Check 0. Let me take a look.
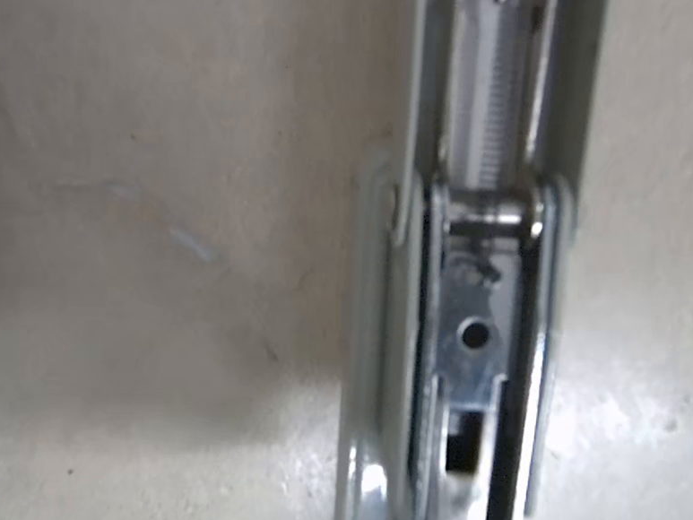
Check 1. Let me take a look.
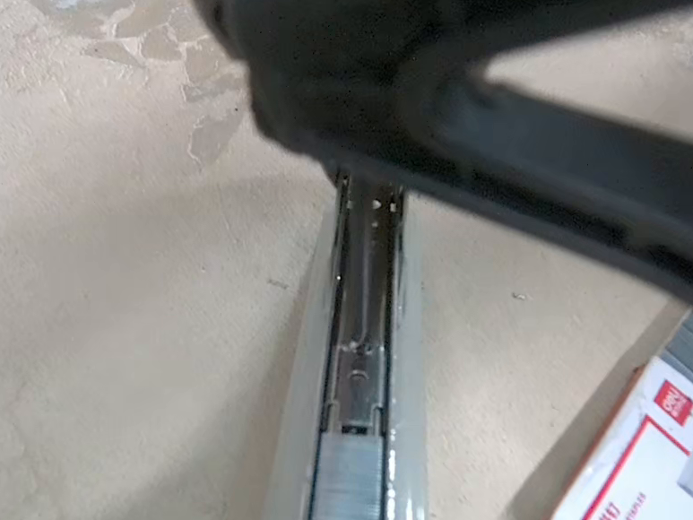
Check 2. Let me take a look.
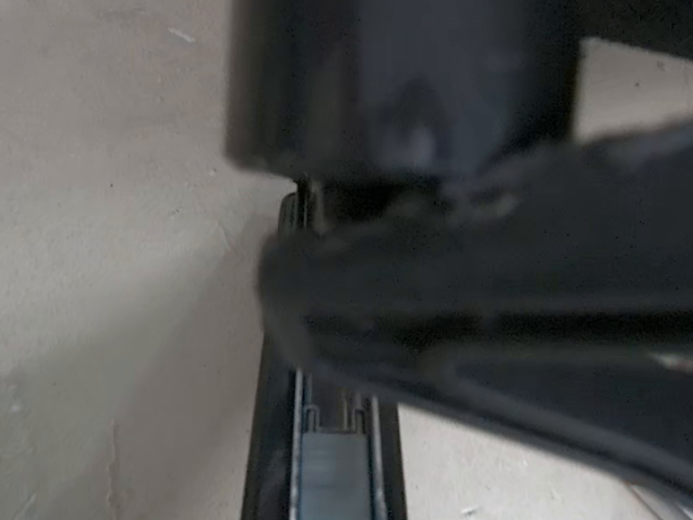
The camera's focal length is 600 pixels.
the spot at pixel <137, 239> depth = 18.5 cm
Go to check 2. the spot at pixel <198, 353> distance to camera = 18.0 cm
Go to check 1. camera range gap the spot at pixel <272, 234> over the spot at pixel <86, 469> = 4.6 cm
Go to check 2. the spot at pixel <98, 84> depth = 19.5 cm
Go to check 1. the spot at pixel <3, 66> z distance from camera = 22.0 cm
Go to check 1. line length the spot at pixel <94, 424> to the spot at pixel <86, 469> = 1.1 cm
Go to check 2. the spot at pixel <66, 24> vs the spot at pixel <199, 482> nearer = The spot at pixel <199, 482>
